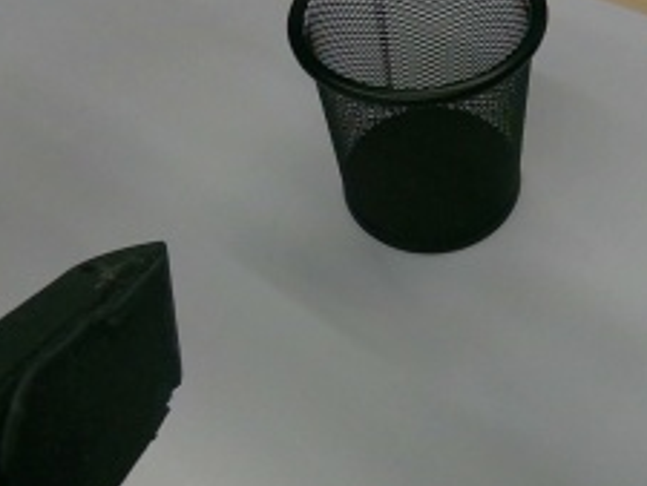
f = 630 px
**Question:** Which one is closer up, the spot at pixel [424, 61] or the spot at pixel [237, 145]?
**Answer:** spot at pixel [424, 61]

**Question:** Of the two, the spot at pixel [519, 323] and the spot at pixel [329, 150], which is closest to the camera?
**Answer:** spot at pixel [519, 323]

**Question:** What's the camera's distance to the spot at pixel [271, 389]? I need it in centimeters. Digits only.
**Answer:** 25.3

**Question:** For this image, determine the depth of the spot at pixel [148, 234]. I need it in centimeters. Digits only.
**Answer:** 30.6

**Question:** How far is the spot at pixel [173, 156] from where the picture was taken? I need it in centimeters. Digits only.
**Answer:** 33.0

